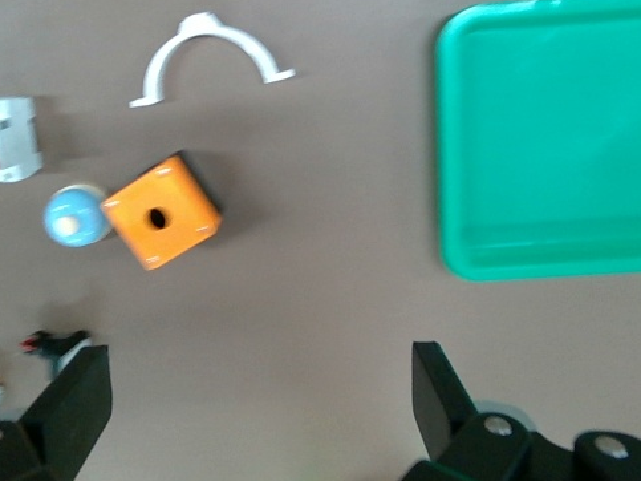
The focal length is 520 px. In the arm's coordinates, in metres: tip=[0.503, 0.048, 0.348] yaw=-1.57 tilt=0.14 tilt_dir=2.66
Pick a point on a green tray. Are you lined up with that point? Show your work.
Green tray: at (576, 110)
Going straight down, the gripper lands at: (302, 142)
Error right in the image ≈ 0.262 m
Error up in the image ≈ 0.030 m
Image right, in the arm's axes = (cos(yaw), sin(yaw)) = (cos(-1.57), sin(-1.57)) = (0.001, -1.000)
Image up, in the arm's axes = (-sin(yaw), cos(yaw)) = (1.000, 0.001)
Move = error right × image right + error up × image up = 0.262 × (0.001, -1.000) + 0.030 × (1.000, 0.001) = (0.030, -0.262) m
Target = tip + move = (0.503, 0.048) + (0.030, -0.262) = (0.533, -0.214) m
Distance to move = √(0.030² + (-0.262)²) = 0.264 m
Lined up (within 0.02 m)? 0.264 ≥ 0.02, so no
